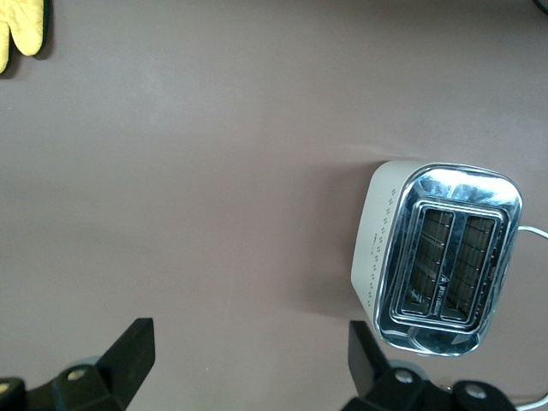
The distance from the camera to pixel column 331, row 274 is 602 millimeters.
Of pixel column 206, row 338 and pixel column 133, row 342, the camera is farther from pixel column 206, row 338.
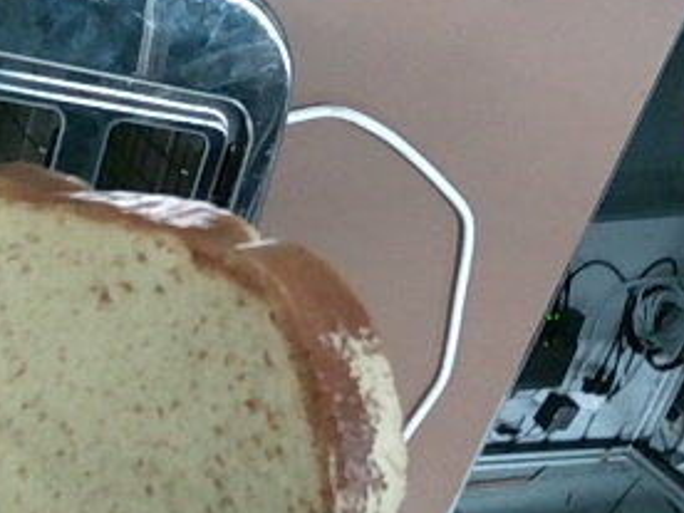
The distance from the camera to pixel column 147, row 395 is 181 millimeters.
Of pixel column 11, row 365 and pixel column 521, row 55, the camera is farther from pixel column 521, row 55.
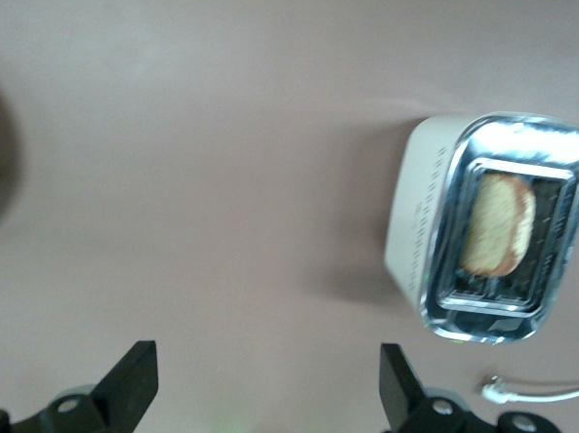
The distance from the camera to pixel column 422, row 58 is 513 millimeters.
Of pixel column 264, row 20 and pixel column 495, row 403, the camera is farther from pixel column 495, row 403.
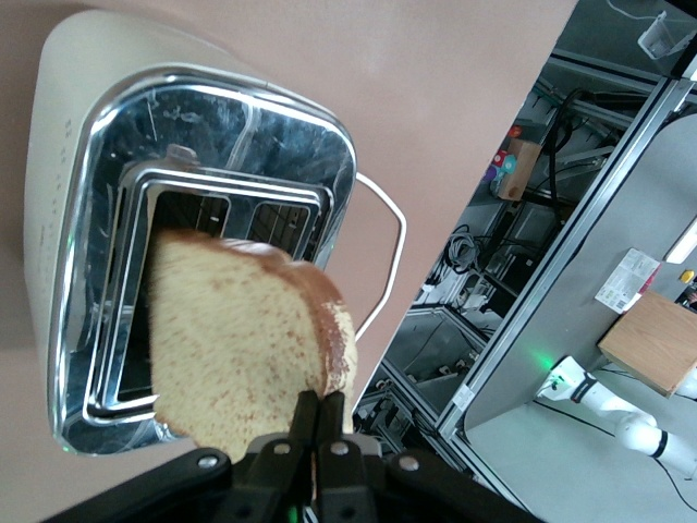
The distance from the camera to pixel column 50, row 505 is 508 millimeters.
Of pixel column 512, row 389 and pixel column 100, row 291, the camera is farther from pixel column 512, row 389.
